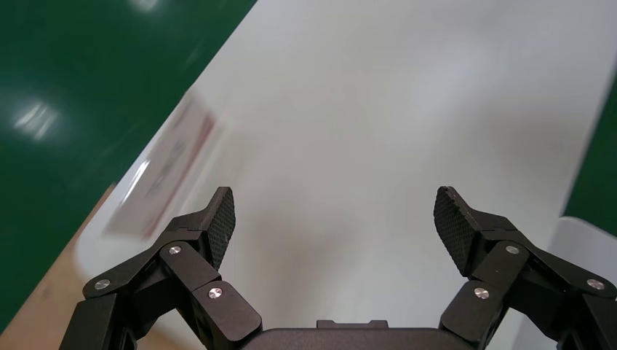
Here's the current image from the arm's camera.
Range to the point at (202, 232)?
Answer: roughly 4.7 inches
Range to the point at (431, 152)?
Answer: roughly 17.1 inches
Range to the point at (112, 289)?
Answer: roughly 3.6 inches
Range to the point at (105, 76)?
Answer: roughly 18.5 inches
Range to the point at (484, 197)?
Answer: roughly 16.6 inches
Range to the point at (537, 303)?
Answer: roughly 3.9 inches
